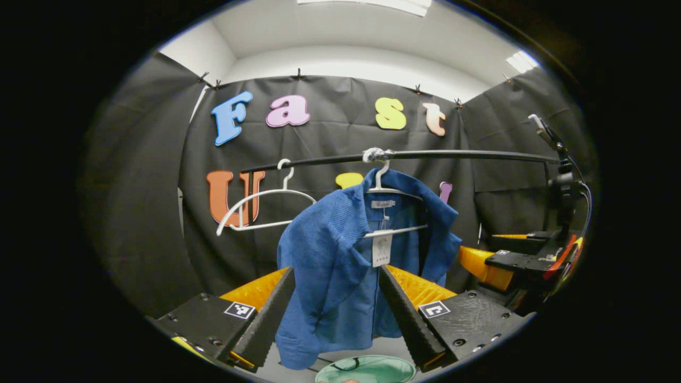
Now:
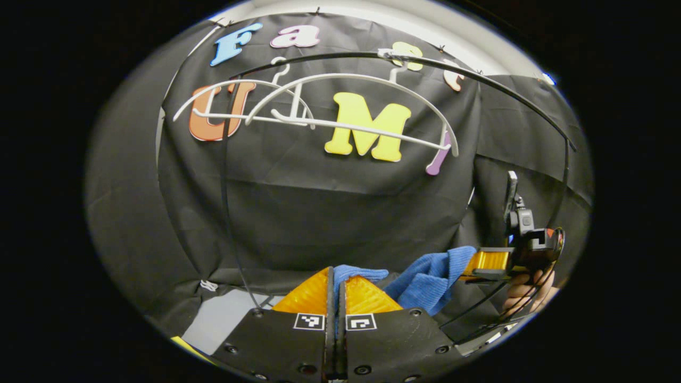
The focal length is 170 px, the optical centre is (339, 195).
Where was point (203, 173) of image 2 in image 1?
[231, 254]
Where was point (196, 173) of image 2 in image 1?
[224, 254]
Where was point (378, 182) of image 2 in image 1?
hidden
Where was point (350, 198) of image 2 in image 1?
hidden
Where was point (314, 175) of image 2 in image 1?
hidden
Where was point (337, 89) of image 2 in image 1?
[337, 170]
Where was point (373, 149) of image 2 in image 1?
hidden
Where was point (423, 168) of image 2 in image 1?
hidden
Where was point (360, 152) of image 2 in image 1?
hidden
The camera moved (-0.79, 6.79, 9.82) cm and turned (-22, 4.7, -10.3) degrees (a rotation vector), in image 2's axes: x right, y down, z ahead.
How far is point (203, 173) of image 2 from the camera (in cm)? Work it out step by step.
Same point in image 1: (231, 254)
Lens distortion: too large to triangulate
Depth by eye ≈ 53.2 cm
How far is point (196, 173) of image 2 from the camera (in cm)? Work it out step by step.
Same point in image 1: (224, 254)
Lens distortion: too large to triangulate
Depth by eye ≈ 52.2 cm
